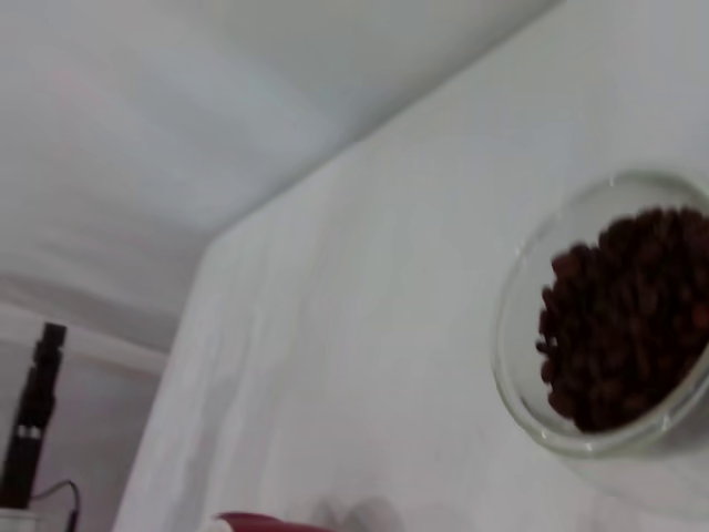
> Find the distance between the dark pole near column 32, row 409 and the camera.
51.1 centimetres
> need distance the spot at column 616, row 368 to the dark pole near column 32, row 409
45.7 centimetres
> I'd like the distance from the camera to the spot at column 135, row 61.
58.3 centimetres
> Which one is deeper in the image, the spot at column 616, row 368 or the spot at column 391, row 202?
the spot at column 391, row 202
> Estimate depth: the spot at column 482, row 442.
31.5 centimetres
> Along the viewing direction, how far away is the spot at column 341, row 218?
54.5 centimetres
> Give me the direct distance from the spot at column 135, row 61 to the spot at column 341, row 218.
22.9 centimetres
